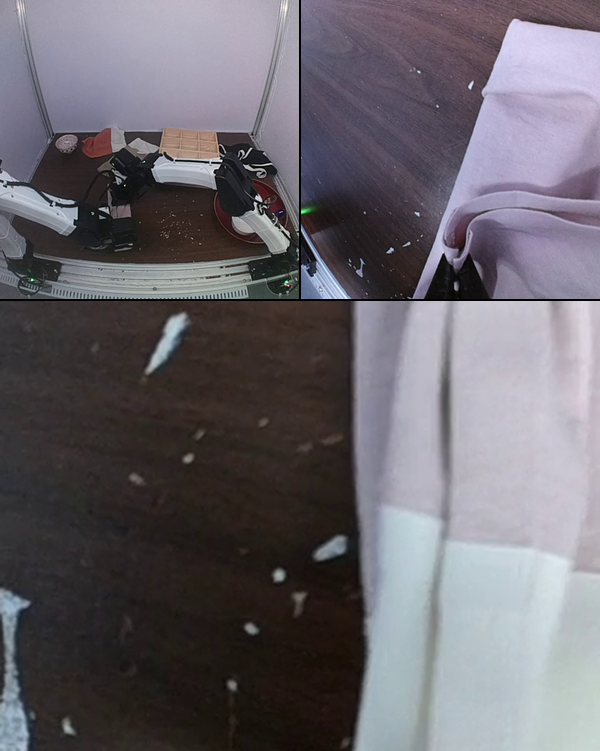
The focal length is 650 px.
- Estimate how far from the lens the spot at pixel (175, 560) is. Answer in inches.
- 4.3 inches
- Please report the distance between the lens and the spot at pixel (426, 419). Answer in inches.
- 4.1 inches
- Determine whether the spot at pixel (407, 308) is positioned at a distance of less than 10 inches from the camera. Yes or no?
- Yes
